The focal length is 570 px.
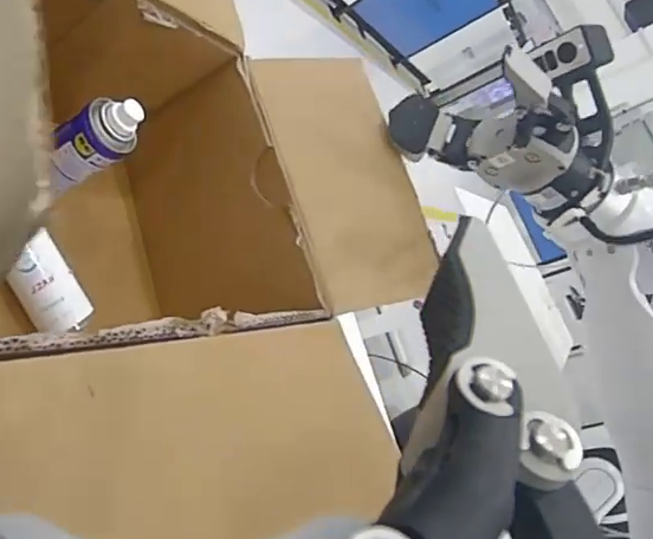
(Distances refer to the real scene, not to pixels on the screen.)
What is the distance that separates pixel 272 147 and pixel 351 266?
0.367 feet

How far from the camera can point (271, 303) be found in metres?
0.459

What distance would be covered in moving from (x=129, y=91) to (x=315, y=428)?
30.4 centimetres

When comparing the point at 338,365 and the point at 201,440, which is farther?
the point at 338,365

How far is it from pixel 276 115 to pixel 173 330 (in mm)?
261

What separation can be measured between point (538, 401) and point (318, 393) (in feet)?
0.871

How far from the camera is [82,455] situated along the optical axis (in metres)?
0.191

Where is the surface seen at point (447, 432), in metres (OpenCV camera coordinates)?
(0.016, 0.022, 0.088)

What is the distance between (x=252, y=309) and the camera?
46.6 cm

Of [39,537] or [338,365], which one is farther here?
[338,365]

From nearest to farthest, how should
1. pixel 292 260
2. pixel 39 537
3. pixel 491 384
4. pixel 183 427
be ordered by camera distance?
pixel 39 537, pixel 491 384, pixel 183 427, pixel 292 260

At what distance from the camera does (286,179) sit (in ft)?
1.480

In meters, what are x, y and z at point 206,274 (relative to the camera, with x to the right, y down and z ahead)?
(-0.100, 0.005, 0.483)

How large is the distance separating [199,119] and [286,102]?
0.253ft

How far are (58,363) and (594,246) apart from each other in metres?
0.453

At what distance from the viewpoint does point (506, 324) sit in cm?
10.6

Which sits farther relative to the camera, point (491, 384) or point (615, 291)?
point (615, 291)

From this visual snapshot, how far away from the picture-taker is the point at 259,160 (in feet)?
1.505

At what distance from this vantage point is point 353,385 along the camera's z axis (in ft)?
1.305

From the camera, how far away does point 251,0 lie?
293.7cm

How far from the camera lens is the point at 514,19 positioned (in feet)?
18.019

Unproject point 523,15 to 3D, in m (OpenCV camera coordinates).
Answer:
(1.846, -2.398, 5.630)

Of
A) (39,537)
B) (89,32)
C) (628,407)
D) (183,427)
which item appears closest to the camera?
(39,537)
